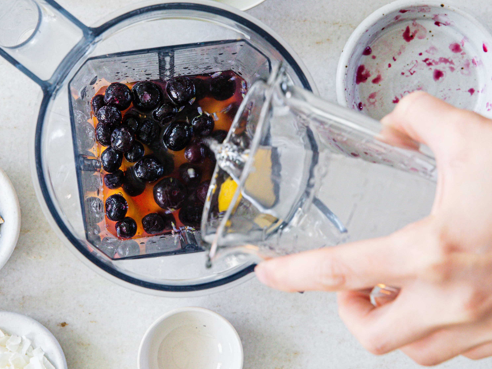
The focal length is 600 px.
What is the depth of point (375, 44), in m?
0.457
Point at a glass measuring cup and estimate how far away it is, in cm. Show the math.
Location: (294, 169)
Endpoints: (201, 228), (380, 123)
Size in pixels = sqrt((380 - 201)^2 + (228 - 123)^2) = 208 px
True size ≈ 12.2 cm
Distance from the camera = focal length * true size / size in pixels = 600 * 12.2 / 208 = 35.2 cm
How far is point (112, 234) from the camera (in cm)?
42.2
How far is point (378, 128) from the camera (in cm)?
32.8
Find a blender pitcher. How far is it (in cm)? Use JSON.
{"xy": [108, 63], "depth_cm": 40.9}
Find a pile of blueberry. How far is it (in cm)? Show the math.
Location: (161, 138)
Endpoints: (131, 237), (177, 77)
Size in pixels = sqrt((177 - 131)^2 + (237 - 77)^2) = 166 px
True size ≈ 11.6 cm
Distance from the camera = focal length * true size / size in pixels = 600 * 11.6 / 166 = 41.9 cm
